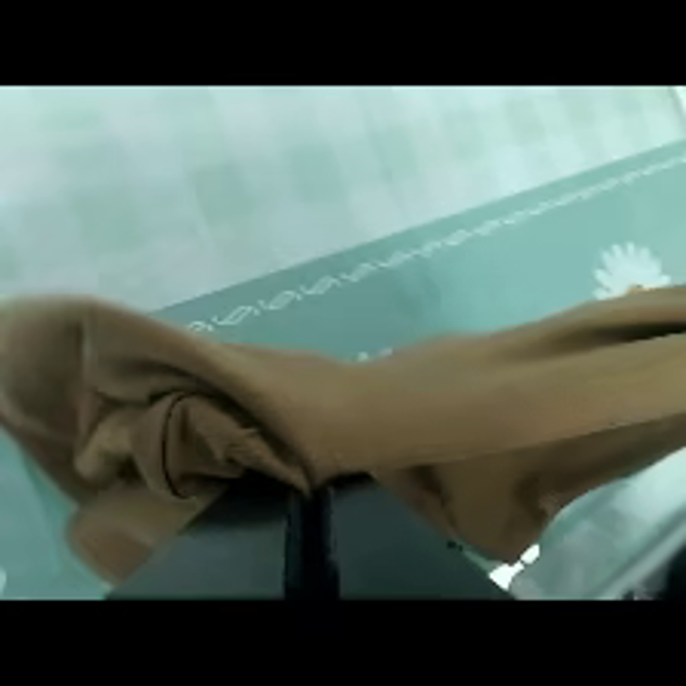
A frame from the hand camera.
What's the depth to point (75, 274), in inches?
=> 16 inches
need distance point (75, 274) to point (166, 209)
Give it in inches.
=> 3 inches
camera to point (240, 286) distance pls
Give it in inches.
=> 18 inches
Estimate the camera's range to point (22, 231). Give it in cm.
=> 41 centimeters
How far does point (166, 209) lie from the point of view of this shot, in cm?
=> 46 centimeters
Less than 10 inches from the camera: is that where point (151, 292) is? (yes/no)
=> no
